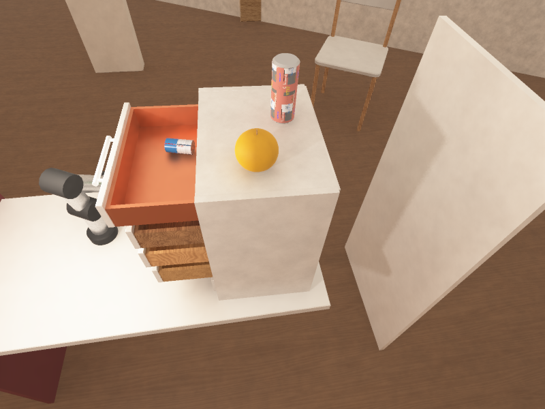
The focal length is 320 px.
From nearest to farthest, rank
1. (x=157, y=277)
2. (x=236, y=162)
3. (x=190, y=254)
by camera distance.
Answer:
(x=236, y=162)
(x=190, y=254)
(x=157, y=277)

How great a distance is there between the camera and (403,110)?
1.054 metres

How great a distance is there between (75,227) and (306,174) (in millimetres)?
831

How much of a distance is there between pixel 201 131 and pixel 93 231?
537mm

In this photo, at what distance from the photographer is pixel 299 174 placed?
60.8cm

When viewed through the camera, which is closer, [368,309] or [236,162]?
[236,162]

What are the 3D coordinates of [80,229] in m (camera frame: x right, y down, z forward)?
(-0.617, 0.080, 1.031)

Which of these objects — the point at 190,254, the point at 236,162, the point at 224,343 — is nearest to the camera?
the point at 236,162

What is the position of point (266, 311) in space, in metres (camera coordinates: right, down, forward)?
(-0.016, 0.295, 0.887)

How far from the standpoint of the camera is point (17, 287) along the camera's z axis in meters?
0.904

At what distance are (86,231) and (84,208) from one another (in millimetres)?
146

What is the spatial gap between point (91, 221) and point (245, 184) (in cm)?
55.9

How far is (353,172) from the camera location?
212.5cm

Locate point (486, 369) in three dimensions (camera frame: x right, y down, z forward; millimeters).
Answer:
(936, 721, 1405)

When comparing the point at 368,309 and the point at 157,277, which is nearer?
the point at 157,277

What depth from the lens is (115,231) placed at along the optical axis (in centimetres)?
100.5

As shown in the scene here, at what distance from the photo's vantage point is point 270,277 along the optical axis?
2.709 feet

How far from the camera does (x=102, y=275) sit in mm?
936

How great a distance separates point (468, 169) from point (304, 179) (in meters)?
0.468

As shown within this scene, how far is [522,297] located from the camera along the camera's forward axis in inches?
63.72

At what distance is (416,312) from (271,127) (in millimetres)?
834

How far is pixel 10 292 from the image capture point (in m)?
0.895

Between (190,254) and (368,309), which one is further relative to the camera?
(368,309)
